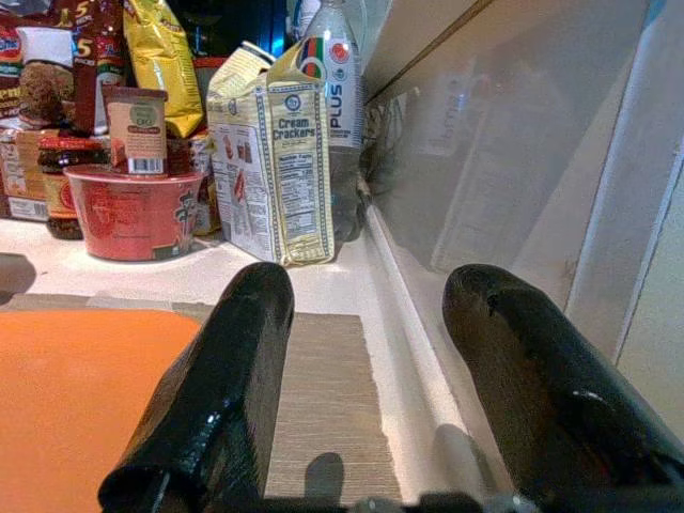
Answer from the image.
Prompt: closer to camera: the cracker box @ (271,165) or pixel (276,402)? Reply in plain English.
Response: Pixel (276,402).

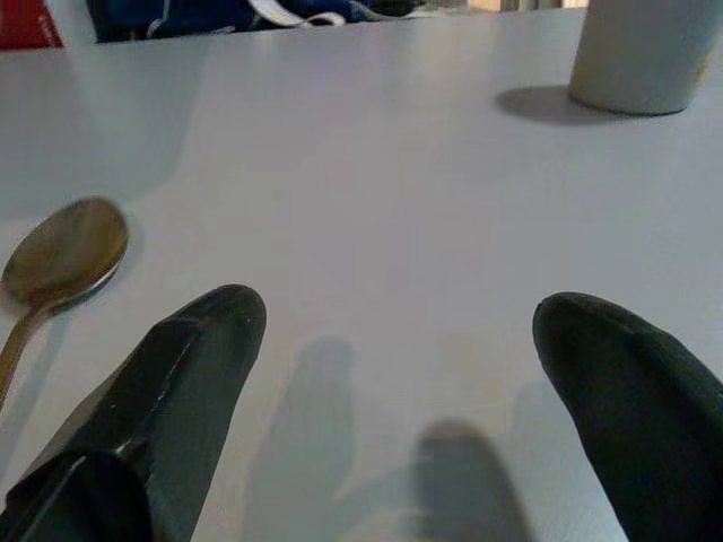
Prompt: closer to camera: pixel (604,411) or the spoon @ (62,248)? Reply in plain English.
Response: Pixel (604,411).

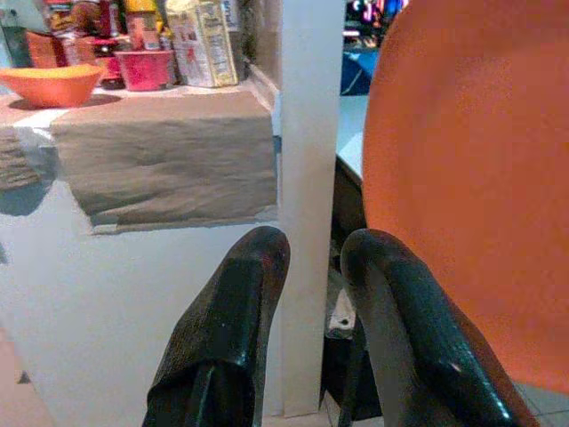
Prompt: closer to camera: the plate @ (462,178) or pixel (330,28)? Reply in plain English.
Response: The plate @ (462,178).

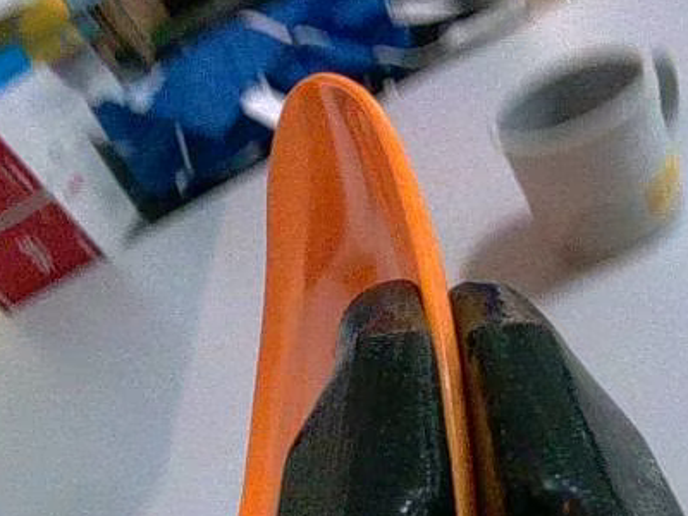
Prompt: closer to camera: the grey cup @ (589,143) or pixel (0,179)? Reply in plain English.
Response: The grey cup @ (589,143).

